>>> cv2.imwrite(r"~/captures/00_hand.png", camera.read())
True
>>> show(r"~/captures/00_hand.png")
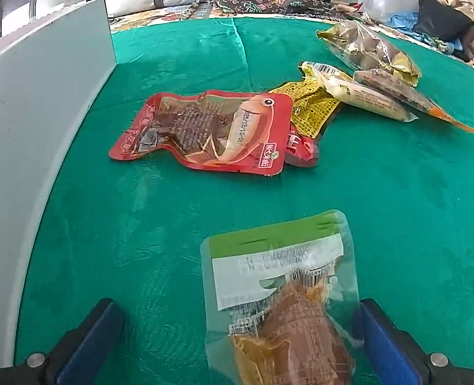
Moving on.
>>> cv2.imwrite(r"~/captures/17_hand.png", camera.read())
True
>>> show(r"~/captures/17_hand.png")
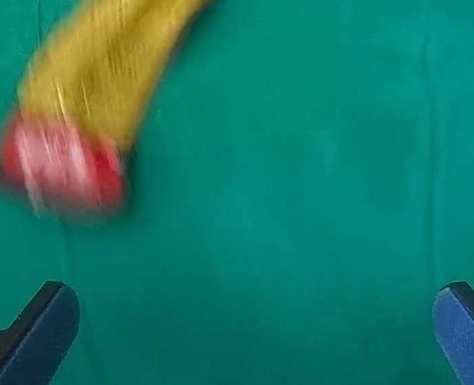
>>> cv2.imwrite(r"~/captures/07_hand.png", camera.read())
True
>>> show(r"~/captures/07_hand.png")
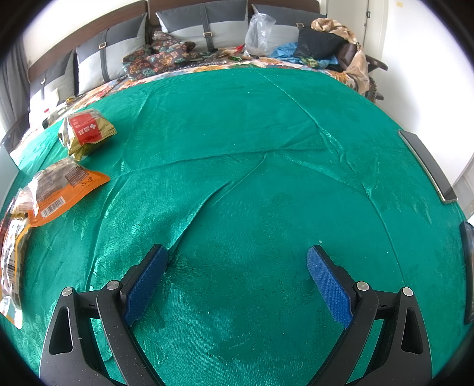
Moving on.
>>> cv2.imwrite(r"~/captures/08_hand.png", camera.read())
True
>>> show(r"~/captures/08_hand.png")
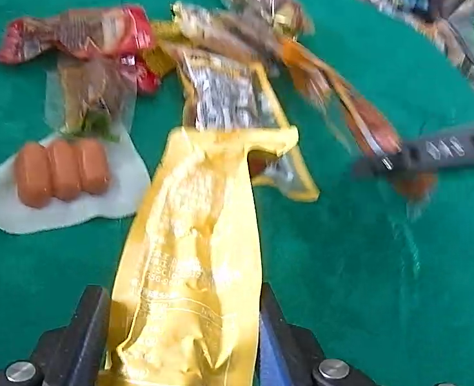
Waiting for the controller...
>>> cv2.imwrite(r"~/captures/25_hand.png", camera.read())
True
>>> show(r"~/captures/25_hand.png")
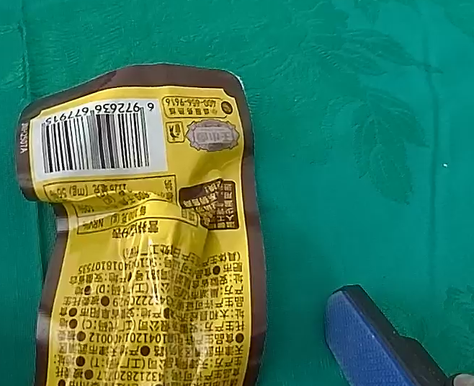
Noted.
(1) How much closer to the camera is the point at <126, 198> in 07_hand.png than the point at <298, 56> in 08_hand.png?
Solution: 8.0 inches
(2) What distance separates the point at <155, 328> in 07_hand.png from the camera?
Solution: 3.4 inches
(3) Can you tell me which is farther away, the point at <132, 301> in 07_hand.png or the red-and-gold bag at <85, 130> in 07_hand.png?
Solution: The red-and-gold bag at <85, 130> in 07_hand.png
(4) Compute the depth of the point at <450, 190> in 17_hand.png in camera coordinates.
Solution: 5.7 inches
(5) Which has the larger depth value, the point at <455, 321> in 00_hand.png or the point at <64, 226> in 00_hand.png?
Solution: The point at <64, 226> in 00_hand.png
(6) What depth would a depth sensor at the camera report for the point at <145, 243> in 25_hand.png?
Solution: 4.0 inches
